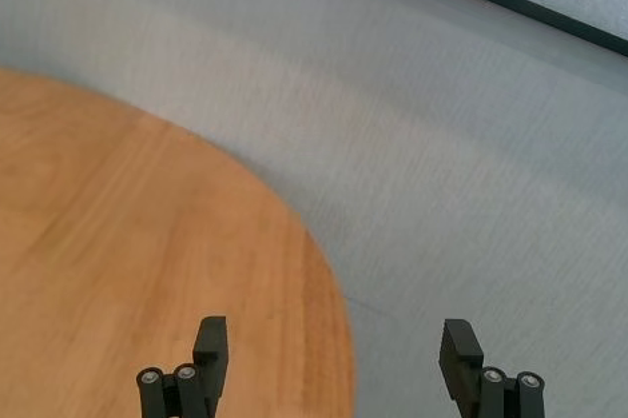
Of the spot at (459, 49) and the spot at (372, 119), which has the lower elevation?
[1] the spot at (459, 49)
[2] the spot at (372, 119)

[2]

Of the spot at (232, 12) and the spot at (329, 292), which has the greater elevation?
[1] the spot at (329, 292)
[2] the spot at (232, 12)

[2]

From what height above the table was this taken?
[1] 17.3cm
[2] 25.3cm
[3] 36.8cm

[2]

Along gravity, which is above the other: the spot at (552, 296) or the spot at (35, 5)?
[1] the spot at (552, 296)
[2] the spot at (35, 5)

[2]

